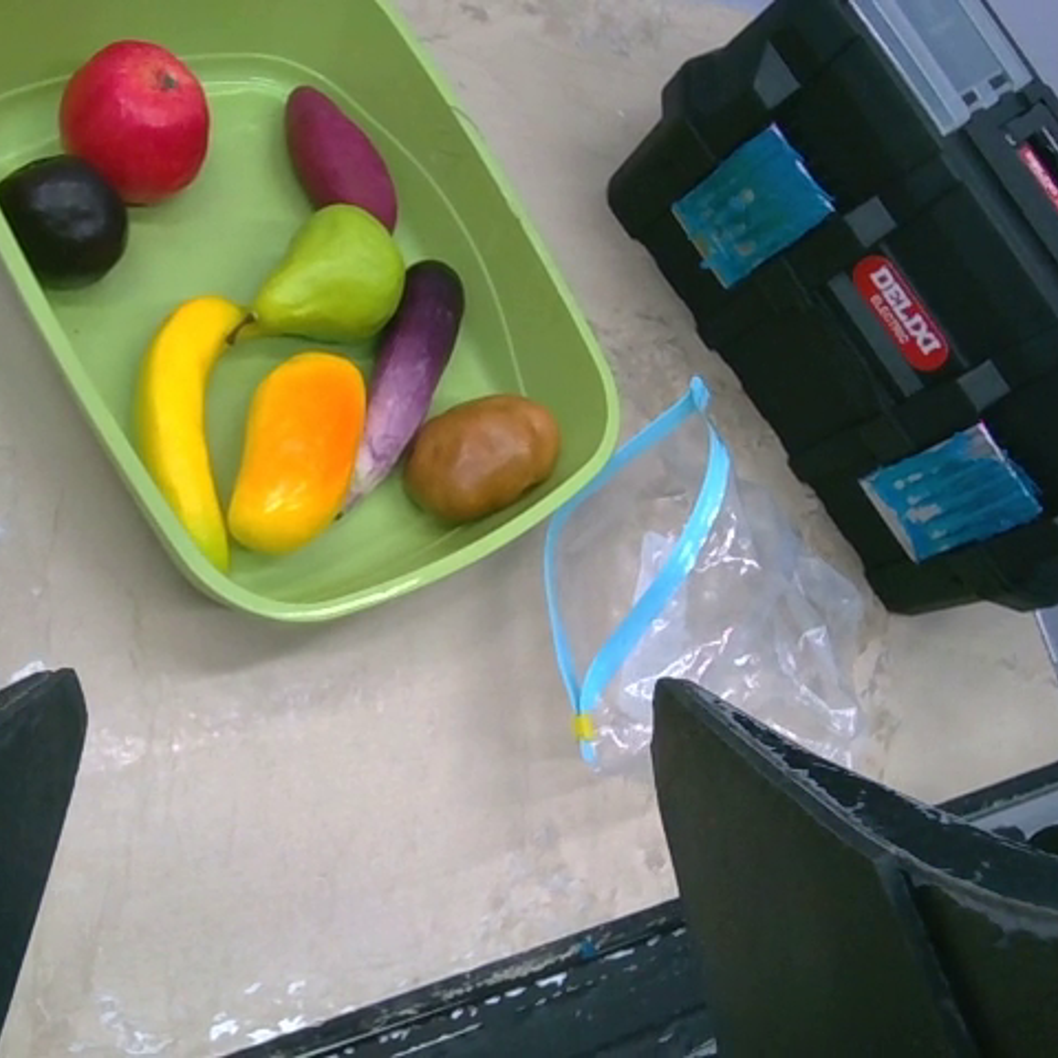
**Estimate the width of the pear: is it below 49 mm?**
No

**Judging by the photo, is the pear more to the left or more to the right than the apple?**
Right

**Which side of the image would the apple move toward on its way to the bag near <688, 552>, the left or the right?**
Right

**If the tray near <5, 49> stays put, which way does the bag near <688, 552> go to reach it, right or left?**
Left

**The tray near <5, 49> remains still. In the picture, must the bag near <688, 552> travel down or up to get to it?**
Up

